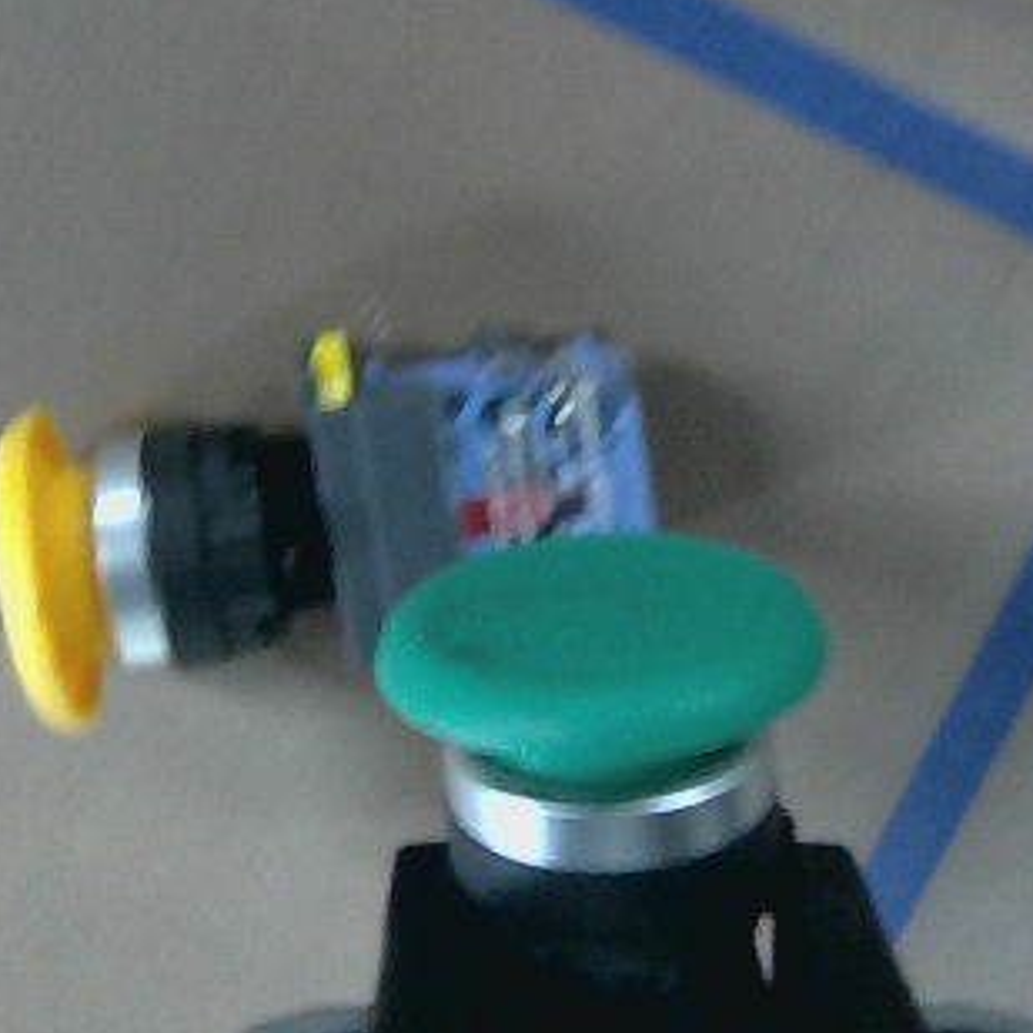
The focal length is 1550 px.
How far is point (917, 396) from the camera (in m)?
0.212
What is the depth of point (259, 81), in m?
0.201
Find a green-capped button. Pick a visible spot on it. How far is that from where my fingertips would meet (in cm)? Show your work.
Where the fingertips would meet: pixel (636, 926), depth ≈ 16.0 cm
Green-capped button: pixel (586, 663), depth ≈ 13.6 cm
Ahead = object depth − fingertip depth = 13.6 − 16.0 = -2.4 cm
Right of the fingertips ≈ -0.6 cm
Down from the fingertips ≈ -3.2 cm
Total distance = √(ahead² + right² + down²) = √((-2.4)² + (-0.6)² + (-3.2)²) = 4.0 cm
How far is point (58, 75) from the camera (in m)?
0.199
